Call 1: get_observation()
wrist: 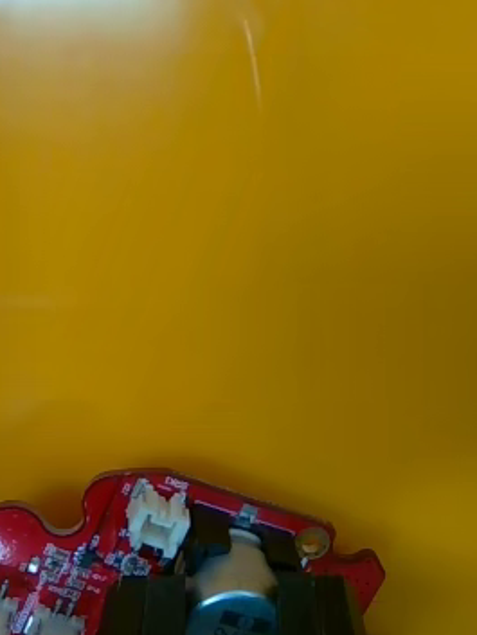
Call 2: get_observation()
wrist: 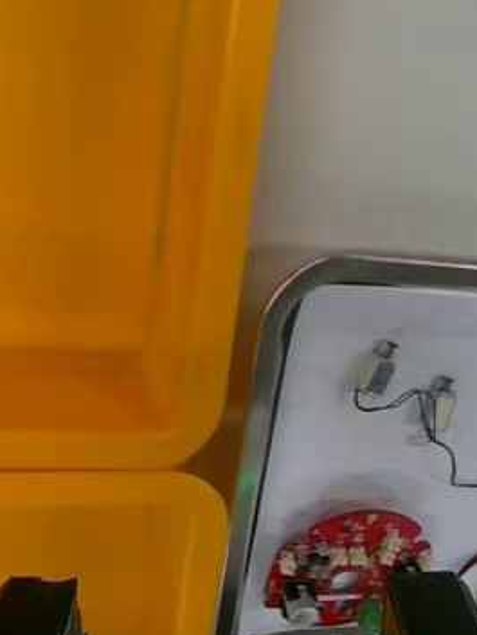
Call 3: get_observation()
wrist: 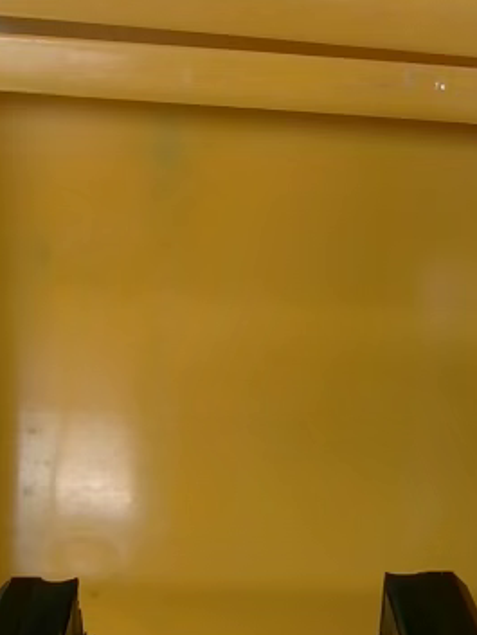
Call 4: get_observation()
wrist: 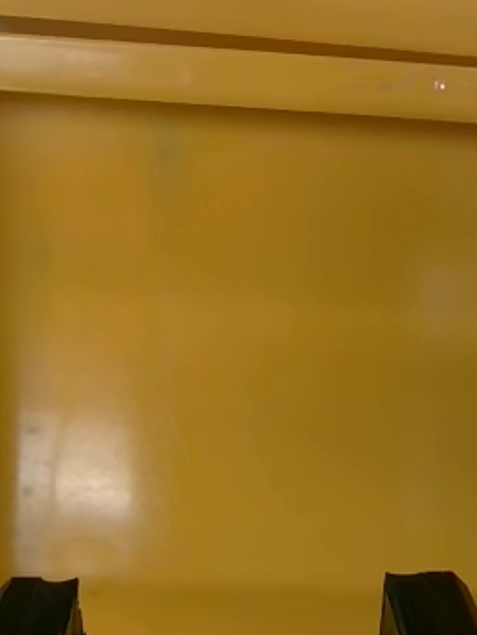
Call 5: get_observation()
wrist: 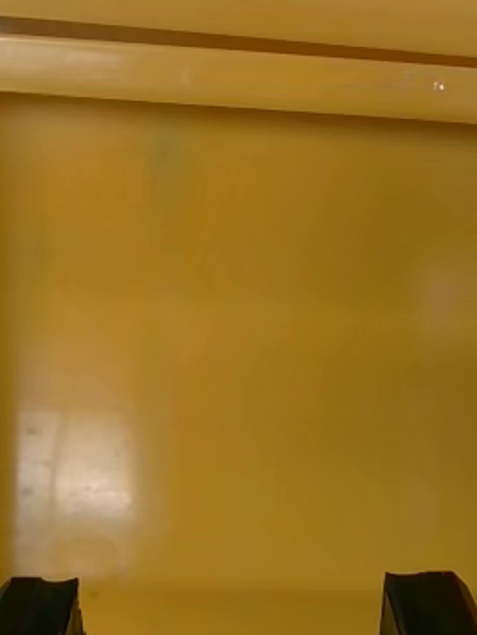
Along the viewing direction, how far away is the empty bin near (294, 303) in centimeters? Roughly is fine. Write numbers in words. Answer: Twenty-eight centimetres
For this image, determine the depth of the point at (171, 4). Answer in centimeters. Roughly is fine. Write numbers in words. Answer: Eighteen centimetres
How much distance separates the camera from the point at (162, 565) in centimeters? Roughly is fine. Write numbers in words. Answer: Thirty-four centimetres
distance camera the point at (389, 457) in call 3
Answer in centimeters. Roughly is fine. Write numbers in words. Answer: Thirty-one centimetres
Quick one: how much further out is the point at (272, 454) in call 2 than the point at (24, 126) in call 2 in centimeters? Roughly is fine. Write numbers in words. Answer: Eight centimetres
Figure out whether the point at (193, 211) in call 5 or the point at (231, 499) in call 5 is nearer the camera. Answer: The point at (193, 211) in call 5
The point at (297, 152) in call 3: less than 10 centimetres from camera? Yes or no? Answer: No
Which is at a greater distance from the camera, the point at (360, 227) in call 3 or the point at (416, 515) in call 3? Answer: The point at (416, 515) in call 3
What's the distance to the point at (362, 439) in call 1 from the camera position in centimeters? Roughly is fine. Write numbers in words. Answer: Twelve centimetres
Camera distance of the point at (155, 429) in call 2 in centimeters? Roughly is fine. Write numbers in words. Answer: Twenty-eight centimetres
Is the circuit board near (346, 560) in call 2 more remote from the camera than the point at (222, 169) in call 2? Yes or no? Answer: Yes
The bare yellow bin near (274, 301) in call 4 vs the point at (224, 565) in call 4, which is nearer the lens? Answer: The bare yellow bin near (274, 301) in call 4
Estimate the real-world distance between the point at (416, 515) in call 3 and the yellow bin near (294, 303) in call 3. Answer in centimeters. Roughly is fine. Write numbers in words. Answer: Twelve centimetres
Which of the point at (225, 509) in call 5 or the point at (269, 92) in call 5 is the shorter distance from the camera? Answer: The point at (269, 92) in call 5
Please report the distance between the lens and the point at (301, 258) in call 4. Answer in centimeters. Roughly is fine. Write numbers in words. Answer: Twenty-eight centimetres
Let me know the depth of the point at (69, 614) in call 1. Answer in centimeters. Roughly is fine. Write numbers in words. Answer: Eleven centimetres
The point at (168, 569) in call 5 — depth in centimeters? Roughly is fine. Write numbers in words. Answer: Thirty-four centimetres
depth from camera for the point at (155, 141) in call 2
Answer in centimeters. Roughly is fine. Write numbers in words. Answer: Thirty centimetres
